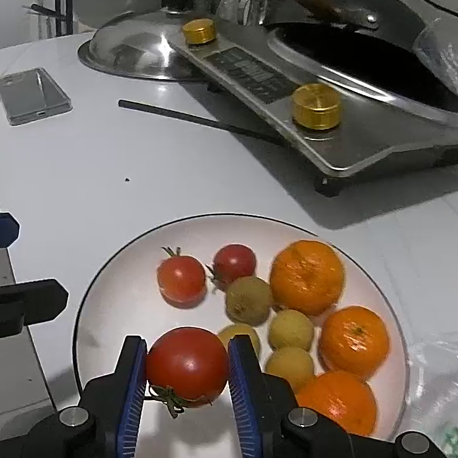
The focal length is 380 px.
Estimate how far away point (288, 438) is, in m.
0.073
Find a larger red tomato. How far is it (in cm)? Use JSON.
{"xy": [189, 364], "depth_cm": 11.1}
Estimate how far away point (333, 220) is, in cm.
29.9
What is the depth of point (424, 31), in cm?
32.2
